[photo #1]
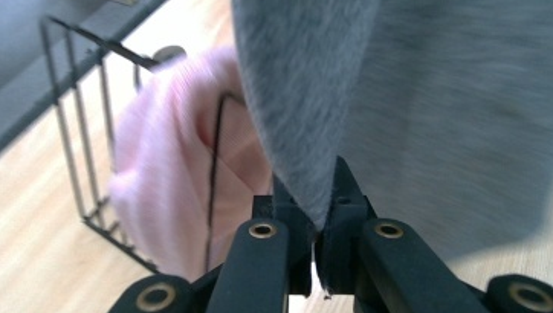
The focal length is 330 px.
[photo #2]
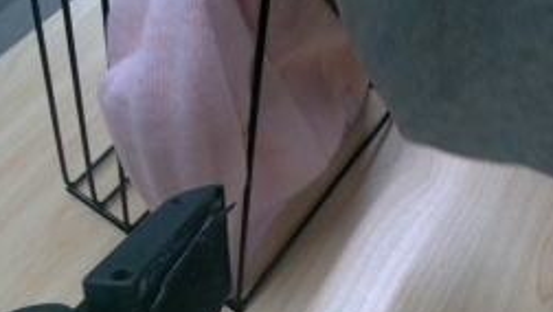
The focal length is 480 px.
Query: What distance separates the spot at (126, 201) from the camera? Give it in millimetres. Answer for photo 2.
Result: The camera sees the spot at (126, 201) at a depth of 311mm.
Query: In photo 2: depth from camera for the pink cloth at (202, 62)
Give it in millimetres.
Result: The pink cloth at (202, 62) sits 160mm from the camera.
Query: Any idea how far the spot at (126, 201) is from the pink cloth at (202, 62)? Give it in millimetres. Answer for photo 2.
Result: The spot at (126, 201) and the pink cloth at (202, 62) sit about 176mm from each other.
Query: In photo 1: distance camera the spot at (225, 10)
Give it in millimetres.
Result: From where the picture was taken, the spot at (225, 10) is about 499mm away.
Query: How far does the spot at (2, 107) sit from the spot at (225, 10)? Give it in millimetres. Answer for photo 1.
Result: Measured in 3D, the distance from the spot at (225, 10) to the spot at (2, 107) is 1221mm.
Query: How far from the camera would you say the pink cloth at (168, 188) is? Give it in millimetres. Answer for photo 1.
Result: The estimated depth of the pink cloth at (168, 188) from the camera is 159mm.
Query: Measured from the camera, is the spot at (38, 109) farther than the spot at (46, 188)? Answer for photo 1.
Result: Yep.
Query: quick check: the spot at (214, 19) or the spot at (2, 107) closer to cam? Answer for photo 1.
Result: Of the spot at (214, 19) and the spot at (2, 107), the one in front from the camera's view is the spot at (214, 19).
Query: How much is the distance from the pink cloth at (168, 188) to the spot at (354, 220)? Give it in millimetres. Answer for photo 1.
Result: The distance from the pink cloth at (168, 188) to the spot at (354, 220) is 106mm.
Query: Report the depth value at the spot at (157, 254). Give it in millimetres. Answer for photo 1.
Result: The spot at (157, 254) is at a depth of 193mm.
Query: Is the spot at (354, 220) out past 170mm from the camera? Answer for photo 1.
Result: Nope.
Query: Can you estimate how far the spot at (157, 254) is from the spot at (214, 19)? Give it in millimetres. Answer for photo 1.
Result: A string stretched from the spot at (214, 19) to the spot at (157, 254) would measure 395mm.
